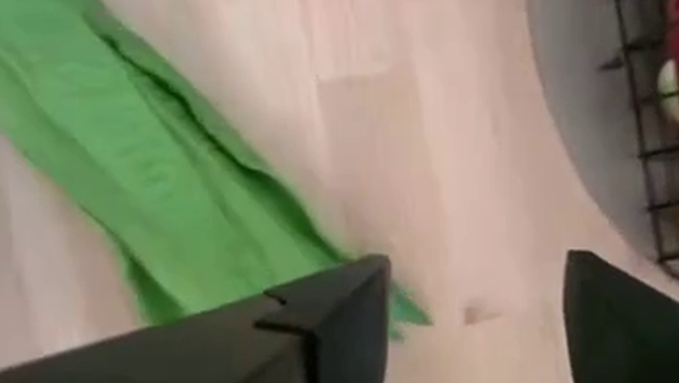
**So how much further back is the spot at <189, 272> than the spot at <601, 382>, then?**
18.0 cm

**Distance of the spot at <91, 238> from the lens?**
29.7 cm

**How far back from the lens is the spot at <42, 183>?**
29.5 cm

**does the camera sit more than 10 cm from the spot at <142, 287>
Yes or no?**
yes

**Checking: how far is the spot at <405, 226> from my camera right now?**
31.0 cm

**Give the depth of the spot at <318, 10> relative to the camera.**
30.3 cm

**How far is the spot at <189, 272> from the spot at <42, 183>?**
8.5 cm

